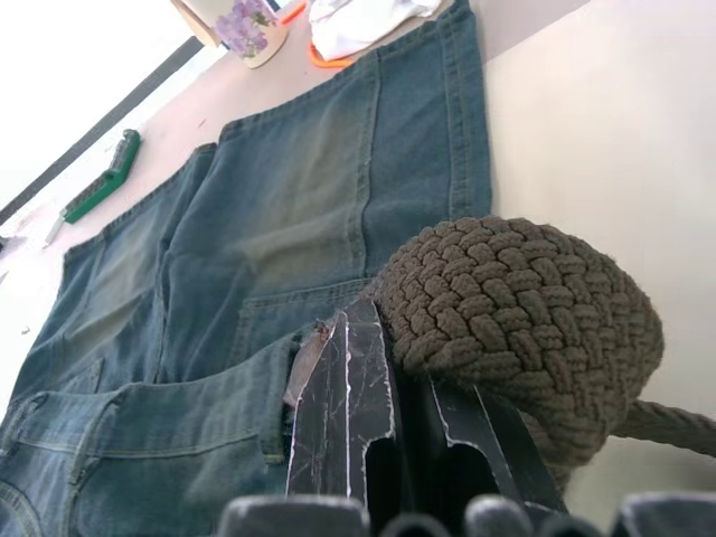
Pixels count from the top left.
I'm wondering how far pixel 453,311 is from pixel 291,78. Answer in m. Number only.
0.434
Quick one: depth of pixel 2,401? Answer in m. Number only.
0.491
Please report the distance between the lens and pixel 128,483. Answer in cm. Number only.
22.6
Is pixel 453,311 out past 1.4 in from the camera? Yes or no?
yes
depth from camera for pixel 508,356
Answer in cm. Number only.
6.5
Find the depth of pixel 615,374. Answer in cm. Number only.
6.7
